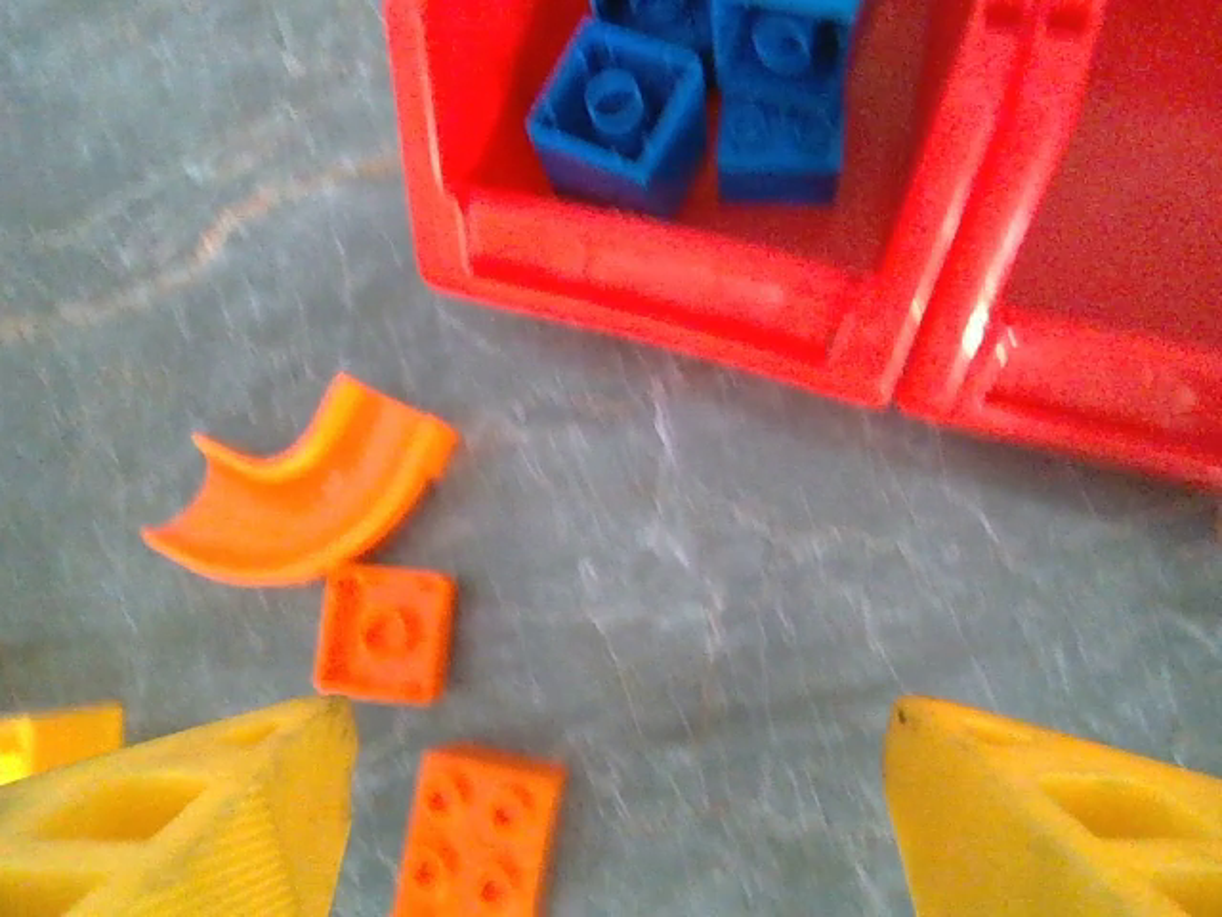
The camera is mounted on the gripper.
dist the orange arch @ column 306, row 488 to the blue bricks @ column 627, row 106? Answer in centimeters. 13.0
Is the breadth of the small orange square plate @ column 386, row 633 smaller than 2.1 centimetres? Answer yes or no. no
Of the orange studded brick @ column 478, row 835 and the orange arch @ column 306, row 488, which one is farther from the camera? orange arch
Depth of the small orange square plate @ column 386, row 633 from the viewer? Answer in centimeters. 19.4
